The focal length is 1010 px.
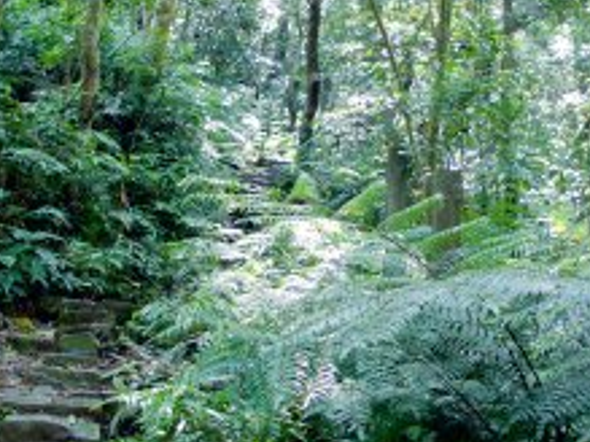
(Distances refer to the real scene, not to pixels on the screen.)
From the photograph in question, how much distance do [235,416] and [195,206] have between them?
653 centimetres

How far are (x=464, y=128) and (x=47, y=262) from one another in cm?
423

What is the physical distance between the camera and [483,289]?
364 cm

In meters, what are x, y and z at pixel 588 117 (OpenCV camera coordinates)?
(3.36, -1.19, 11.53)

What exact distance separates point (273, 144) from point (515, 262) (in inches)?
415

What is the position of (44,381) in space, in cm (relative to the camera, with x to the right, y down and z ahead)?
(-179, 114, 732)

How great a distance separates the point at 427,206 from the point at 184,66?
830 centimetres

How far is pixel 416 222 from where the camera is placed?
6.14m

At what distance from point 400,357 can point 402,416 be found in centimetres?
24

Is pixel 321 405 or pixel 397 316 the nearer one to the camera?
pixel 397 316

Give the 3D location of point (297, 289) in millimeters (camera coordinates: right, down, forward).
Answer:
(15, 343, 5101)

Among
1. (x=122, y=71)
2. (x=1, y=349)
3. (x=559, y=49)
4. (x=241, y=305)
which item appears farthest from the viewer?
(x=559, y=49)

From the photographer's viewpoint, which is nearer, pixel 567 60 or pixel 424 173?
pixel 424 173

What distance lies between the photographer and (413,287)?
3.95 meters

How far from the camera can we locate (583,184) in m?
6.71

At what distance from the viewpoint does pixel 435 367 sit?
13.1 ft

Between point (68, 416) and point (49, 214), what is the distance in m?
3.87

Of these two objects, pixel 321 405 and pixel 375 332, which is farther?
pixel 321 405

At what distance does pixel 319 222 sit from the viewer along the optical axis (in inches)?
218

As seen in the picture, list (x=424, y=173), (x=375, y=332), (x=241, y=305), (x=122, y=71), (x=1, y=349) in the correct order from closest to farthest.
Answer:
(x=375, y=332), (x=241, y=305), (x=1, y=349), (x=424, y=173), (x=122, y=71)

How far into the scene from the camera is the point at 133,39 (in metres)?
13.4

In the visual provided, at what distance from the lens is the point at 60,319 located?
8850 mm

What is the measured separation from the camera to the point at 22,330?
850 centimetres
